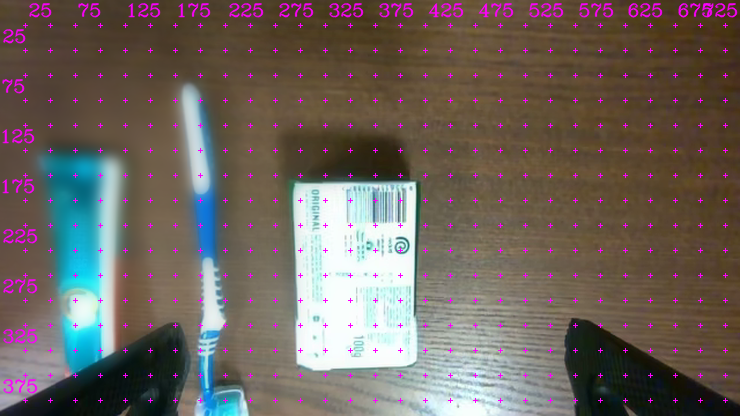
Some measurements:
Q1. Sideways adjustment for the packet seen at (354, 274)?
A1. 0.2 in left, roughly.

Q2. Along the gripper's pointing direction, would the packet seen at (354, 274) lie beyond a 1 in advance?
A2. Yes.

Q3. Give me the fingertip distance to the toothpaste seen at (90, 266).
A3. My estimate: 6.0 in.

